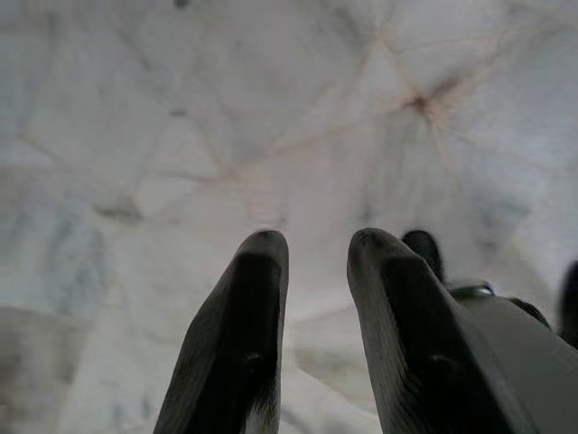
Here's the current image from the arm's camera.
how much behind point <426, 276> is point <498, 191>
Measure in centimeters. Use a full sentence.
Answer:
The front-to-back separation from point <426, 276> back to point <498, 191> is 55.0 cm.
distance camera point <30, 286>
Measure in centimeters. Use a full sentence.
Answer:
The distance from the camera to point <30, 286> is 85.0 cm.
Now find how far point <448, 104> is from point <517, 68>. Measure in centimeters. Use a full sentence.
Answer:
From point <517, 68> to point <448, 104> it is 12.2 cm.
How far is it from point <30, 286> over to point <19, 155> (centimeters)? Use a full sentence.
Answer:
Point <30, 286> and point <19, 155> sit about 30.5 cm from each other.
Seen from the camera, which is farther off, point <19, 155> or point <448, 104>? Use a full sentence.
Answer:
Of point <19, 155> and point <448, 104>, the more remote from the camera is point <19, 155>.
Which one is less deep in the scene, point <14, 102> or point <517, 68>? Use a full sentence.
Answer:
From the camera's viewpoint, the closer of point <14, 102> and point <517, 68> is point <517, 68>.
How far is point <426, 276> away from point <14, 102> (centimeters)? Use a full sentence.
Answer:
Point <426, 276> and point <14, 102> are 107.3 cm apart.
